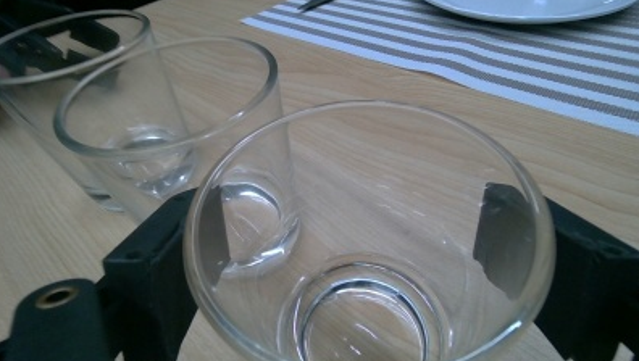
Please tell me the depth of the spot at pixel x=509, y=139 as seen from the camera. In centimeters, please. 20.7
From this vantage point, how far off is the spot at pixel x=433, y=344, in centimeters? 11.2
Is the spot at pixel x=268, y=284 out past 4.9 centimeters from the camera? Yes.
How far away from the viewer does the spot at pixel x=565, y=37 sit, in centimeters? 28.5
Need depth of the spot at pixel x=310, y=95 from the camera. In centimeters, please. 26.1
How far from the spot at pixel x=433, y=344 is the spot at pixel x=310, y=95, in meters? 0.193
